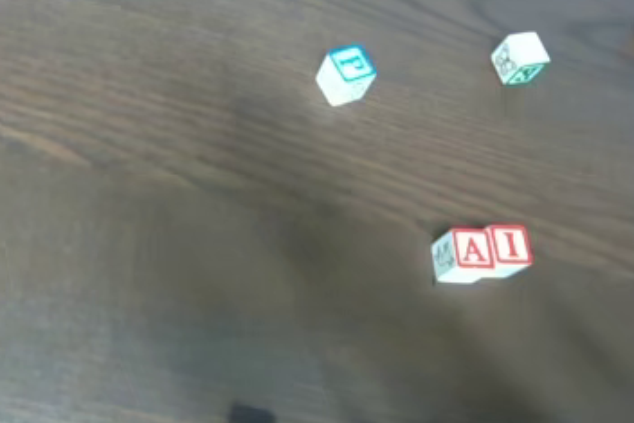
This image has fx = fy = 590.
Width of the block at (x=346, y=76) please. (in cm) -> 4.1 centimeters
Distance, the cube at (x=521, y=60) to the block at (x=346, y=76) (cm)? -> About 16.1 centimeters apart.
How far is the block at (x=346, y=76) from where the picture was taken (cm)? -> The depth is 43.6 centimeters.
